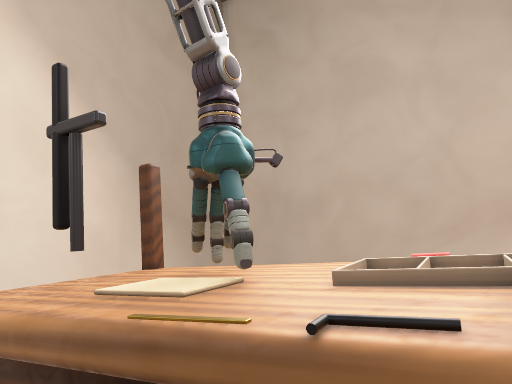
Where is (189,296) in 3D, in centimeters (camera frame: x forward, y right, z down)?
(47.3, -8.4, 13.2)

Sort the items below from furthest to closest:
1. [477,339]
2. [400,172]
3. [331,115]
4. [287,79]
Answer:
1. [287,79]
2. [331,115]
3. [400,172]
4. [477,339]

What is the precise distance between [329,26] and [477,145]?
1.209 metres

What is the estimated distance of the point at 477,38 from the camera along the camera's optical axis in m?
2.077

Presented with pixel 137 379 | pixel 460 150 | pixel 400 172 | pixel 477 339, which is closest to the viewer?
pixel 477 339

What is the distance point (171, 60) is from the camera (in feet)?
7.592

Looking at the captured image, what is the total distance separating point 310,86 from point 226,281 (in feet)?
7.244

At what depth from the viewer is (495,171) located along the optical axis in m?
1.992

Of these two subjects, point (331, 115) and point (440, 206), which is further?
point (331, 115)

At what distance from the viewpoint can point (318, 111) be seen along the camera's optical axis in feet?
8.202

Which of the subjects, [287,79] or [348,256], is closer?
[348,256]

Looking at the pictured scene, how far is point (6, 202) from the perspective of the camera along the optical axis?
4.501 ft

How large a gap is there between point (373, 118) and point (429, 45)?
51.3 cm

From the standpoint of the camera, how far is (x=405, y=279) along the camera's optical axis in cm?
43.1

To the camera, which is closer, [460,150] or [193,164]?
[193,164]

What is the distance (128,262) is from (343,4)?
2089 millimetres

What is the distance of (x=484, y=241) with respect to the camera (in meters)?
1.993

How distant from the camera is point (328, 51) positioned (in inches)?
98.25

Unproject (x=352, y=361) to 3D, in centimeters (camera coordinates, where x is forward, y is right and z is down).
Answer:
(23.2, 6.0, 10.5)

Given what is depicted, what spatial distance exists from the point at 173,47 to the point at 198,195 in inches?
74.38

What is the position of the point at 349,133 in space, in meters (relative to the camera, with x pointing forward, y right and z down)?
(2.388, 0.598, -0.374)

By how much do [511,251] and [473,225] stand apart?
21.2 centimetres

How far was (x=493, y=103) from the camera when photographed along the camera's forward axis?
6.620ft
